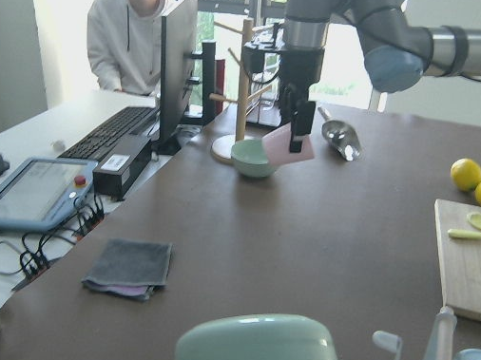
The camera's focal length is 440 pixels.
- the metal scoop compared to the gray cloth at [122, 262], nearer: the gray cloth
